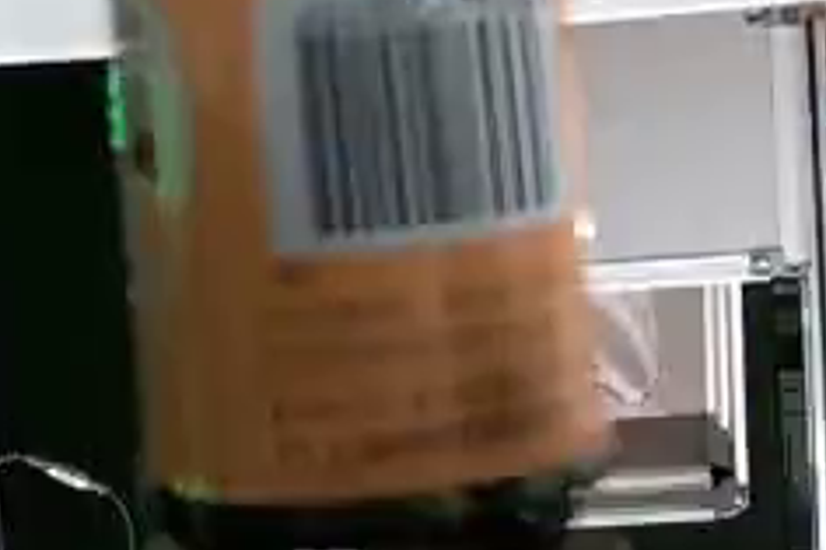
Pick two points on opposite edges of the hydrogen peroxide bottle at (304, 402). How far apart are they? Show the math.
Real span ≈ 4.0 cm
Edges: (147, 417), (589, 377)
Span in the image = √((589 − 147)² + (417 − 377)²) = 444 px
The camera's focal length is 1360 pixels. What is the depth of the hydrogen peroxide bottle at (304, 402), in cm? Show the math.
Depth = focal length × real span / span in the image = 1360 × 4.0 / 444 = 12.3 cm
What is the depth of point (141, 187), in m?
0.12
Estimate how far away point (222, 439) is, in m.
0.12
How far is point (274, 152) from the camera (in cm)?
11.4
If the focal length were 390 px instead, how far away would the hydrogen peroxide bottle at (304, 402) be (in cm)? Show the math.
Depth = focal length × real span / span in the image = 390 × 4.0 / 444 = 3.5 cm
